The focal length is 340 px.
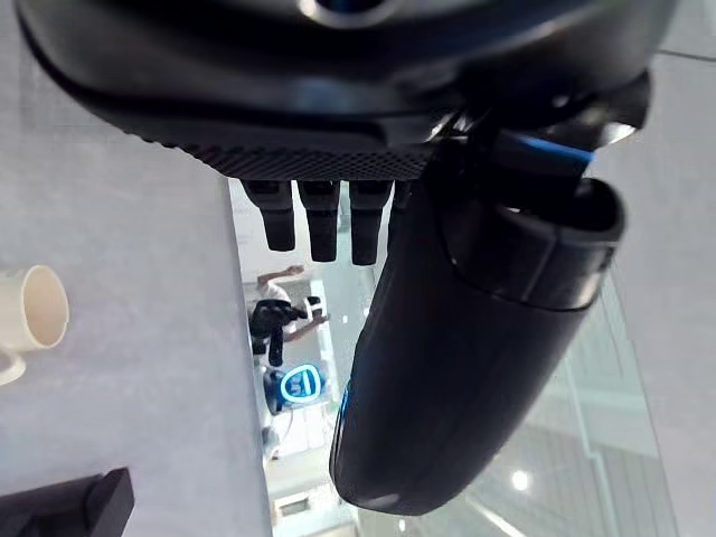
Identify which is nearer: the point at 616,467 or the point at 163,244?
the point at 163,244

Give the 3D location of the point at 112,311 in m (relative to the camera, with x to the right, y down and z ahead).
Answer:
(-0.334, 0.037, 0.435)

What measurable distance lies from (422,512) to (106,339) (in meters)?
0.48

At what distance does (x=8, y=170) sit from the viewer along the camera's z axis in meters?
0.43

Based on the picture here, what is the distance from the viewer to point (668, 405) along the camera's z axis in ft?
2.04

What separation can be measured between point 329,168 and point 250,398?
0.46 meters

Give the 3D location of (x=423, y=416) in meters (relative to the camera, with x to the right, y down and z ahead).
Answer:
(0.012, 0.032, 0.080)

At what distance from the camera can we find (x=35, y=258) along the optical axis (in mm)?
419

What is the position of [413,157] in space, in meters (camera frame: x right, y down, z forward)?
(0.007, -0.023, 0.062)

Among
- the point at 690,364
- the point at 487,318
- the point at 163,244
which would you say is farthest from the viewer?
the point at 690,364

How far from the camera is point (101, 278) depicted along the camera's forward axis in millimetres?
439

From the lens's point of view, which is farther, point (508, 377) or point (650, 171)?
point (650, 171)

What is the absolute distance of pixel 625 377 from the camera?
2.220 feet

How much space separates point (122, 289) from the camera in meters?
0.44

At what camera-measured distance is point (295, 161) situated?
71 mm

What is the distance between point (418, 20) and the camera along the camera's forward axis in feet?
0.11

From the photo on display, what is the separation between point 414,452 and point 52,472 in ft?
1.62

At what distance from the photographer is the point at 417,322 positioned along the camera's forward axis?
0.07m

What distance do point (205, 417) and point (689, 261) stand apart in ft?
3.04

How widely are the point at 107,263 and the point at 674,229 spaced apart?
1.00 meters

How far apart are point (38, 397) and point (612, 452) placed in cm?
93.9

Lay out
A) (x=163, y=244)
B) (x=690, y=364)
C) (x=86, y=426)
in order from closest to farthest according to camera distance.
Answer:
1. (x=86, y=426)
2. (x=163, y=244)
3. (x=690, y=364)

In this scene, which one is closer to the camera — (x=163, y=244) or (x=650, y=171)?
(x=163, y=244)
